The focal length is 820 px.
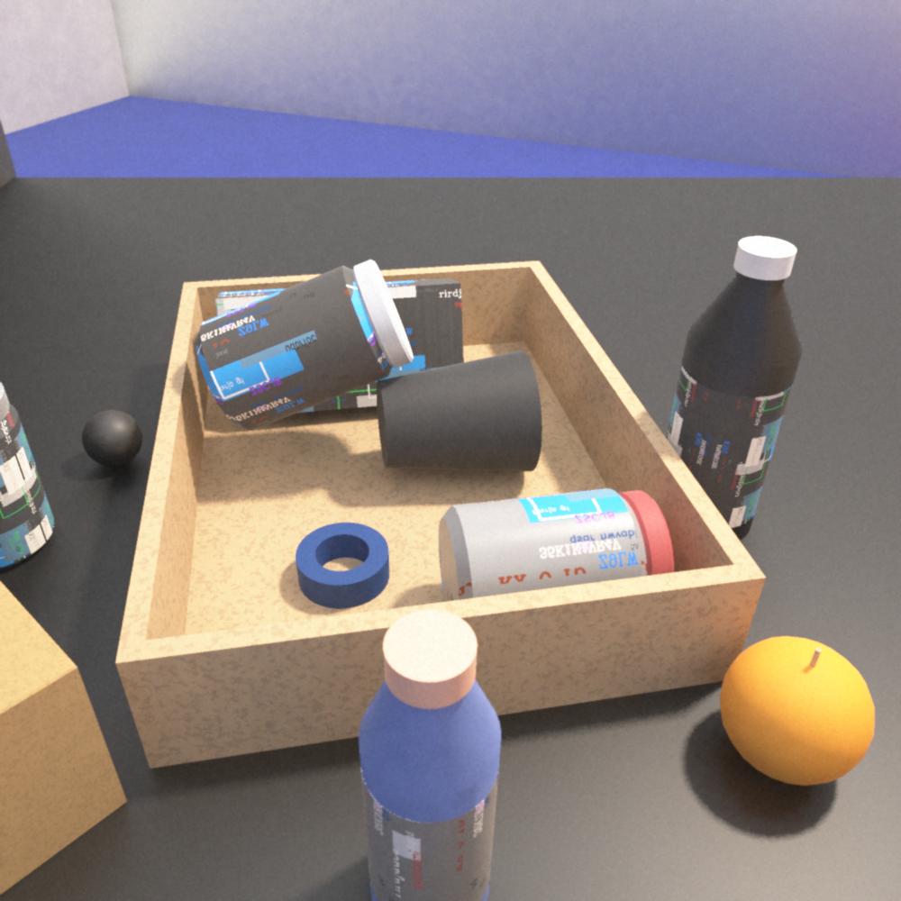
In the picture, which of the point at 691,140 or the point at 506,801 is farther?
the point at 691,140

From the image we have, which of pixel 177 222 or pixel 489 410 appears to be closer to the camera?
pixel 489 410

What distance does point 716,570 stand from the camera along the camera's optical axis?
40.1 centimetres

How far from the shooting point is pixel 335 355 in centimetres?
51.3

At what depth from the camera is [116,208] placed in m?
1.03

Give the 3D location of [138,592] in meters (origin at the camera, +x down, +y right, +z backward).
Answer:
(0.066, -0.146, -0.383)

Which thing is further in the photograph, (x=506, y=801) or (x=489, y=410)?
(x=489, y=410)

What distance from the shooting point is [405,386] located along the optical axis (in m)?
0.54

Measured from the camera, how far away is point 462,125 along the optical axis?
12.525 feet

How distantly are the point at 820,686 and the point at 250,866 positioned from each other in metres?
0.26

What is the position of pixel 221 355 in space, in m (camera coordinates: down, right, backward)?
(-0.059, -0.143, -0.512)

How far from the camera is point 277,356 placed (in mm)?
510

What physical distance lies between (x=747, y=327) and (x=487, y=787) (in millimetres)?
290

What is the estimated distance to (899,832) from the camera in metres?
0.37

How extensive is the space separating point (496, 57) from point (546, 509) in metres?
3.63

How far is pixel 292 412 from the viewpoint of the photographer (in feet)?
1.78

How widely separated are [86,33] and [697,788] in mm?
4637
